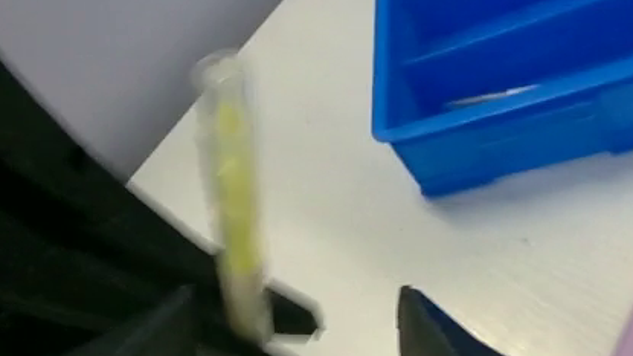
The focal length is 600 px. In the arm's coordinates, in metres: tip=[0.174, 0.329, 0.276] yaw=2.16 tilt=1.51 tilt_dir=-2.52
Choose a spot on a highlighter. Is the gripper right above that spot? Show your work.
Highlighter: pixel (229, 193)
Where the gripper would land: (294, 303)
Offset right in the picture ≈ 0.014 m, after correcting for the viewing angle (in raw pixels, the point is left of the landing spot)
Offset up in the picture ≈ -0.002 m
Picture right, in the arm's axes = (cos(yaw), sin(yaw)) = (cos(2.16), sin(2.16)) = (-0.556, 0.831)
Picture up, in the arm's axes = (-sin(yaw), cos(yaw)) = (-0.831, -0.556)
Move = offset right · picture right + offset up · picture up = 0.014 · (-0.556, 0.831) + (-0.002) · (-0.831, -0.556) = (-0.006, 0.013) m
Target = tip + move = (0.174, 0.329) + (-0.006, 0.013) = (0.168, 0.342) m
Length of the move = √((-0.006)² + 0.013²) = 0.014 m
Lined up (within 0.02 m)? 0.014 < 0.02, so yes
